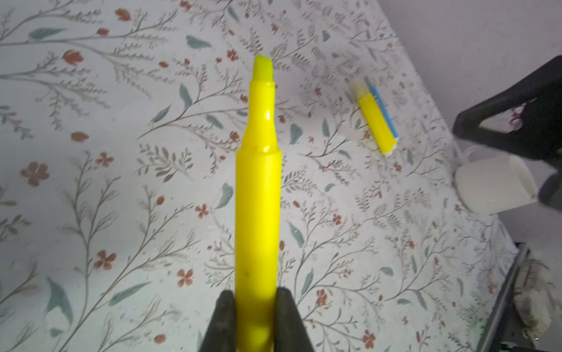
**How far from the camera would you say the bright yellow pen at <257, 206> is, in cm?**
approximately 8 cm

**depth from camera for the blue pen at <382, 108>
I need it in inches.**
approximately 17 in

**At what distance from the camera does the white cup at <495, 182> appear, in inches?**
approximately 18 in

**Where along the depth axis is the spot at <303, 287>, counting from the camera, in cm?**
approximately 26 cm

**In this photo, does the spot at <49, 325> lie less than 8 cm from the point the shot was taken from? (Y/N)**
N

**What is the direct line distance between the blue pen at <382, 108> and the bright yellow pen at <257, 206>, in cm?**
approximately 40 cm

